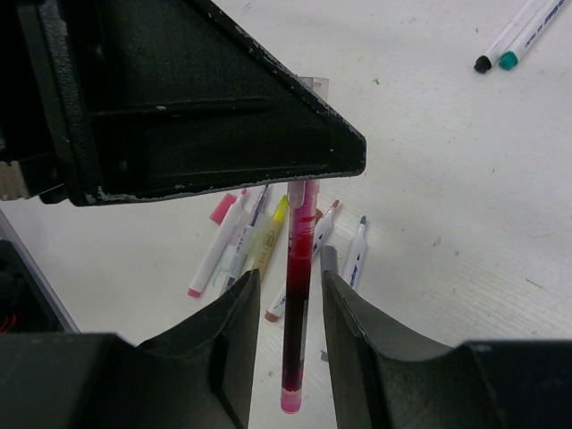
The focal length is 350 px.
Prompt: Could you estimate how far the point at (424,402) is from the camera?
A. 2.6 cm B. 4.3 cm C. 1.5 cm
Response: B. 4.3 cm

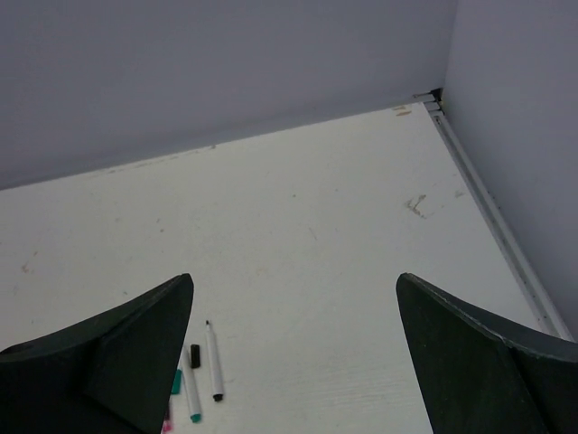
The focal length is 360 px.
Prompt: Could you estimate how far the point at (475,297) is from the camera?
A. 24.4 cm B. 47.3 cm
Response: B. 47.3 cm

